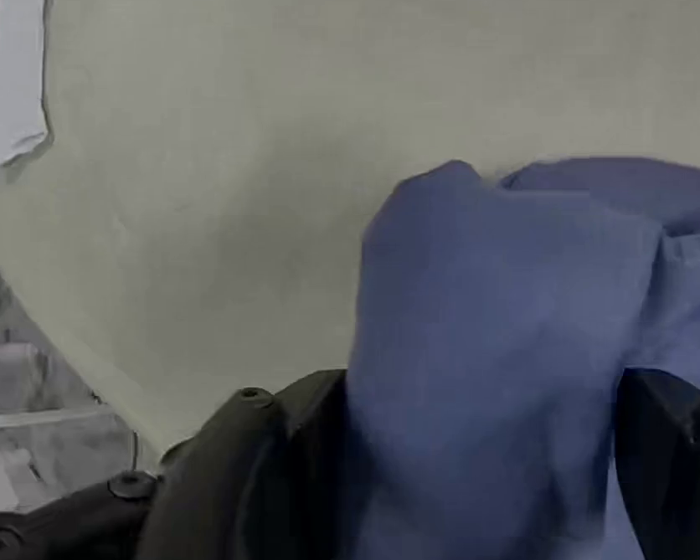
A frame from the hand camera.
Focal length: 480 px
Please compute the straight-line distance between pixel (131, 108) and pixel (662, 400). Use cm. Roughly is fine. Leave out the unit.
26
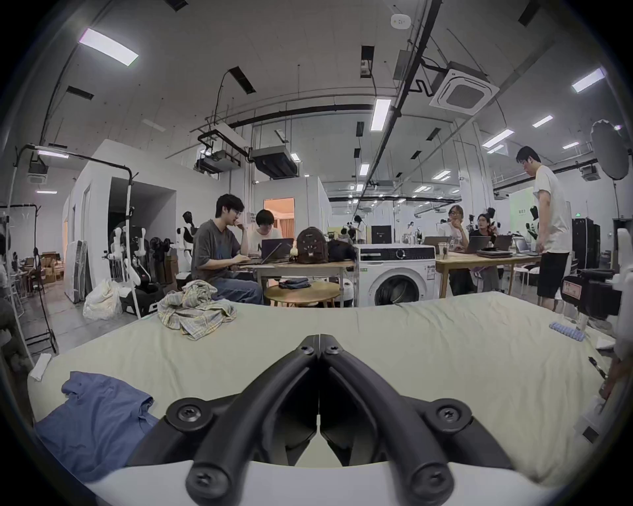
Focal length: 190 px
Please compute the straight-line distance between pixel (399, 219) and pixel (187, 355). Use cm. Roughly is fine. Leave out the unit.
842
